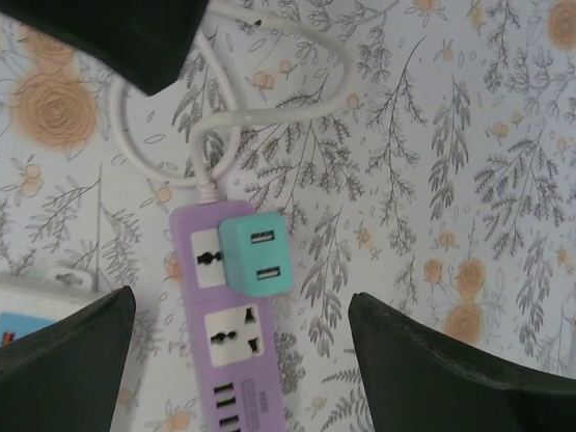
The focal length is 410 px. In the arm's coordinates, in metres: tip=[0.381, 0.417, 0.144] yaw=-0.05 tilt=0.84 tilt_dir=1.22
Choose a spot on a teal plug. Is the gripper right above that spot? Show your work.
Teal plug: at (254, 239)
Spot straight below the gripper: (193, 269)
Offset right in the image ≈ 0.021 m
Offset up in the image ≈ 0.019 m
Image right, in the arm's axes = (cos(yaw), sin(yaw)) = (cos(-0.05), sin(-0.05)) = (0.999, -0.050)
Image up, in the arm's axes = (-sin(yaw), cos(yaw)) = (0.050, 0.999)
Move = offset right × image right + offset up × image up = 0.021 × (0.999, -0.050) + 0.019 × (0.050, 0.999) = (0.022, 0.018) m
Target = tip + move = (0.381, 0.417) + (0.022, 0.018) = (0.403, 0.435) m
Length of the move = √(0.022² + 0.018²) = 0.028 m
Lined up (within 0.02 m)? 0.028 ≥ 0.02, so no
